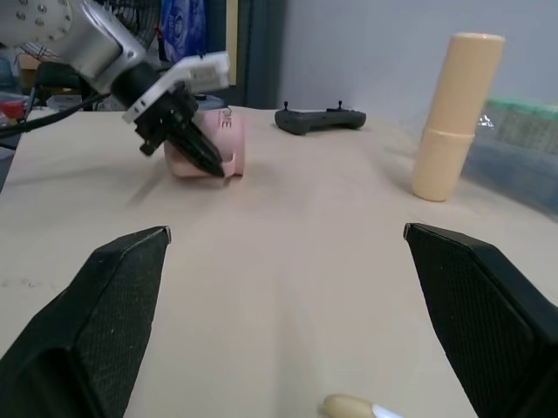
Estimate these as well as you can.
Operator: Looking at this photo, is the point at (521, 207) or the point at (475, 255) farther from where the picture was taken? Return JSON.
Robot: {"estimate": "point at (521, 207)"}
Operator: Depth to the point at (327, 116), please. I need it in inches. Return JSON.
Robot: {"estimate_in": 25.0}
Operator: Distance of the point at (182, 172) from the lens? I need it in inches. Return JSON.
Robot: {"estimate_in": 14.4}
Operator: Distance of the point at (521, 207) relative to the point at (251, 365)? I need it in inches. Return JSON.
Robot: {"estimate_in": 15.2}
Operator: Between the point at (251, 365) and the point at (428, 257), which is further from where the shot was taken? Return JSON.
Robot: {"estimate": "point at (251, 365)"}
